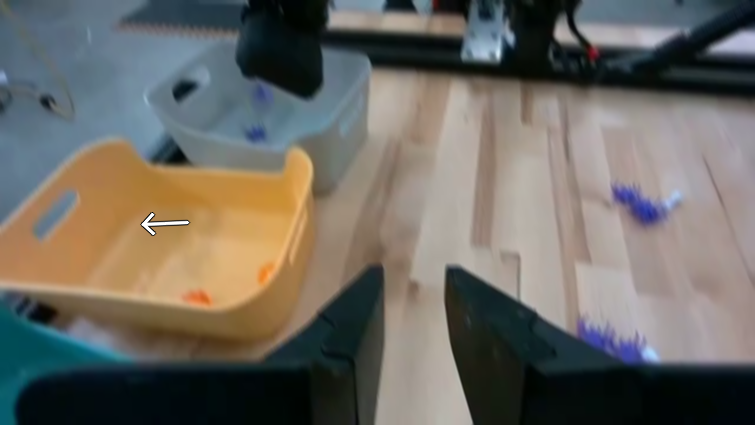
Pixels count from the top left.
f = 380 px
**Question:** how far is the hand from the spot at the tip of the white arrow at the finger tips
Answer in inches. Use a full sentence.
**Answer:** Right now, the spot at the tip of the white arrow is 13.2 inches from the gripper tips.

